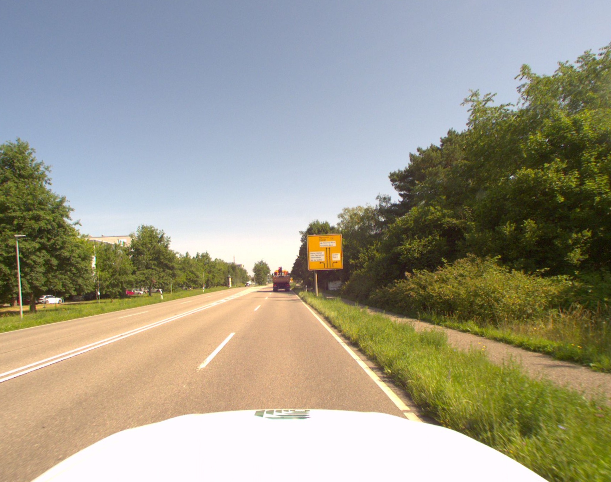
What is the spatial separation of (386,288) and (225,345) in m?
13.9

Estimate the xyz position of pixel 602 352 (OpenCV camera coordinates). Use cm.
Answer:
(575, 218, 699)

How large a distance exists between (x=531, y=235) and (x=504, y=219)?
2181 millimetres

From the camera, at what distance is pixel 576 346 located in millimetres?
7175

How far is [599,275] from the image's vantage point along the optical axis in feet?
47.0

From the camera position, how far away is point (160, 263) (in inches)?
2161

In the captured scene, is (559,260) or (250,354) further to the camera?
(559,260)

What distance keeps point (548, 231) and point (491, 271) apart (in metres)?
3.70

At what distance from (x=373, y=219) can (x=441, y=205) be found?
20.2 metres

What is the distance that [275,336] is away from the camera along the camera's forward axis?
354 inches

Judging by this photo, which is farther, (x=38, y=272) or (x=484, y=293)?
(x=38, y=272)

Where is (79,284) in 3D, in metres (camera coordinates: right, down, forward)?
(-19.95, 3.74, 28.19)

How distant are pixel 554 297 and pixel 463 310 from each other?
2.57 meters

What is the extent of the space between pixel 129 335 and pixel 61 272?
2289 cm

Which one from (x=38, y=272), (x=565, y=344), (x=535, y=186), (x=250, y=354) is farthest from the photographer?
(x=38, y=272)

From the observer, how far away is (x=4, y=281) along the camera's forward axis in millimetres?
23433

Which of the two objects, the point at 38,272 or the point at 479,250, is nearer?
the point at 479,250

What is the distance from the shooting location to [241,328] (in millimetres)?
10451

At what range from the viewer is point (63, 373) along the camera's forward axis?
5.27 metres

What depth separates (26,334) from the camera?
37.6 ft

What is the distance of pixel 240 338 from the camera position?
28.4 feet

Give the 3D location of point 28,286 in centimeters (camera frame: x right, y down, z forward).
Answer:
(-2119, 334, 2410)

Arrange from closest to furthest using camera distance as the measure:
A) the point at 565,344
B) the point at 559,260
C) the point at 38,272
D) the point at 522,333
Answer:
the point at 565,344, the point at 522,333, the point at 559,260, the point at 38,272
